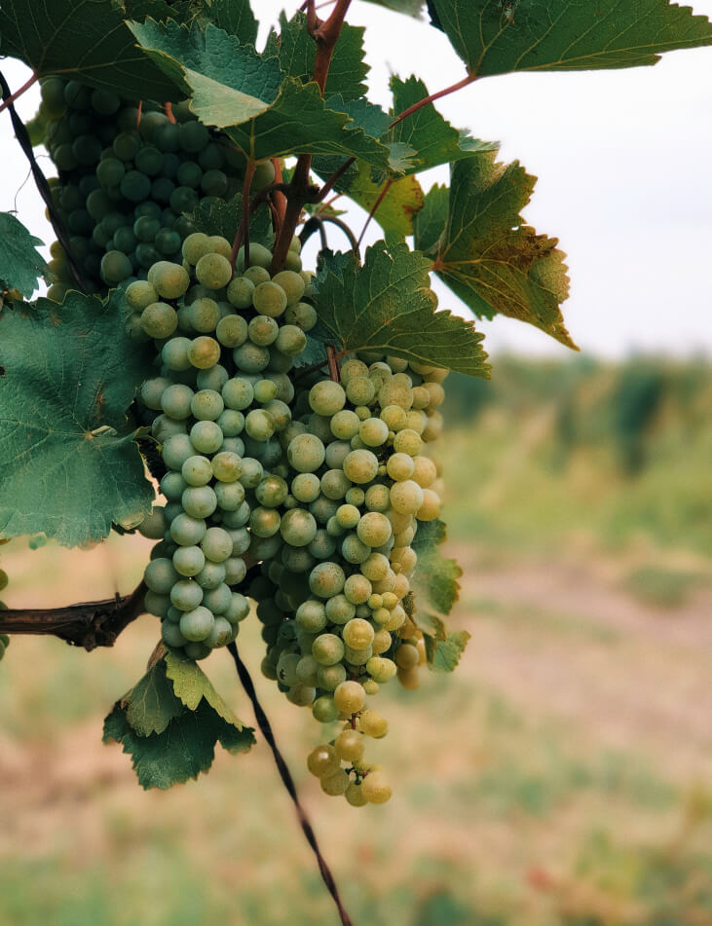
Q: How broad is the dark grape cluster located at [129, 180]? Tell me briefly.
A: 86 millimetres, roughly.
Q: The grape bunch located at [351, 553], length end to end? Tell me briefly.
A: It measures roughly 175 millimetres.
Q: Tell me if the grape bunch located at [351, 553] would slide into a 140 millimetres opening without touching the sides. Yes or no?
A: Yes
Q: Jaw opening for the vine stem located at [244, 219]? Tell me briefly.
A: 3 millimetres wide.
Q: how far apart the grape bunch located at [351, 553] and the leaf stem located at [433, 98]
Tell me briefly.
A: Straight line: 187 millimetres.
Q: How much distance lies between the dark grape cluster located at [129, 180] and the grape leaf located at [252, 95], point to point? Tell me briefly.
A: Looks like 103 millimetres.
